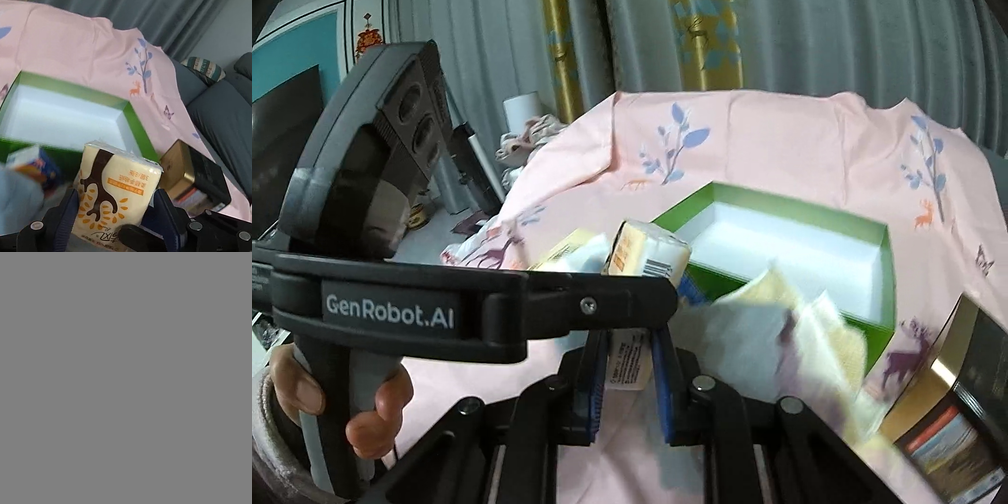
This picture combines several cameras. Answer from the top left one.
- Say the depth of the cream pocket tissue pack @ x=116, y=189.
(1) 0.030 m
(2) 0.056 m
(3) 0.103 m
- (3) 0.103 m
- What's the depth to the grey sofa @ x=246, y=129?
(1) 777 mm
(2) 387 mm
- (1) 777 mm
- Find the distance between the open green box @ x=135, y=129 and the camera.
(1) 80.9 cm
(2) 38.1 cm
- (2) 38.1 cm
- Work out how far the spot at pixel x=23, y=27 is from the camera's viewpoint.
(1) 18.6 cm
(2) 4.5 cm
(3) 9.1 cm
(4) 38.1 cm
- (4) 38.1 cm
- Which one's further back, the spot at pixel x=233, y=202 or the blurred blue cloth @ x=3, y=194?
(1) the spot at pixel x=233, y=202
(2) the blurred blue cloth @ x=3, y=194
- (1) the spot at pixel x=233, y=202
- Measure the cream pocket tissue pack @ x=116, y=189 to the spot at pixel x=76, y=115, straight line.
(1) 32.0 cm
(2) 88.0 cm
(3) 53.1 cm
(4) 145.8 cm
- (1) 32.0 cm
